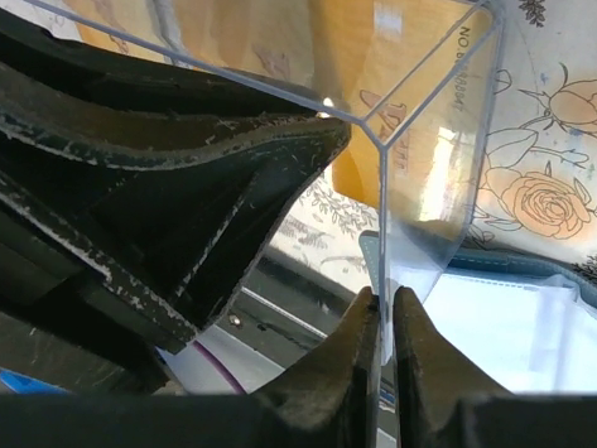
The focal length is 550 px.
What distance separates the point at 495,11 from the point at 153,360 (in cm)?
12.6

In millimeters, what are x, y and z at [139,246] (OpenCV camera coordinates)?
(-39, 6, 144)

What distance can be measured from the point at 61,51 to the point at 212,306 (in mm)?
75

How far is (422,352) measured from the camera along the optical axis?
0.093 metres

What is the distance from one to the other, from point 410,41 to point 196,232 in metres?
0.078

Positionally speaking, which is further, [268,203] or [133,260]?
[268,203]

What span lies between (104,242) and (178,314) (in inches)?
1.37

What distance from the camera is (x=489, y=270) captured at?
19.3cm

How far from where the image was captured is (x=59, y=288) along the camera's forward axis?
127mm

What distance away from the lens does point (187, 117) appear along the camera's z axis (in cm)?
13.8

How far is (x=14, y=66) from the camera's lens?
0.121m

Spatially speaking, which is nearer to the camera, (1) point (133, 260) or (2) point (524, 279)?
(1) point (133, 260)

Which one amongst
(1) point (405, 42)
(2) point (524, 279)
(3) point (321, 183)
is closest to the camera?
(1) point (405, 42)

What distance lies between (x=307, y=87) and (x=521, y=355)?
13.5cm

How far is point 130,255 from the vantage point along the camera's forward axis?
14.0 centimetres

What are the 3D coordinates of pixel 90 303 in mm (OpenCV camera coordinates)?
(-44, 17, 126)

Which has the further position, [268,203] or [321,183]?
[321,183]

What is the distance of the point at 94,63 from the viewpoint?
0.137 meters

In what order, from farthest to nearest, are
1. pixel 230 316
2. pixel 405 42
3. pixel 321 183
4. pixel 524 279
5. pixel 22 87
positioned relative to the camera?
pixel 230 316 → pixel 321 183 → pixel 524 279 → pixel 405 42 → pixel 22 87

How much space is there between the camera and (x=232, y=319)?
408mm

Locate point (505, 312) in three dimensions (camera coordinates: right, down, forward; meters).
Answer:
(0.079, 0.034, 0.198)

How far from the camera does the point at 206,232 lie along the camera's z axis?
0.152 metres
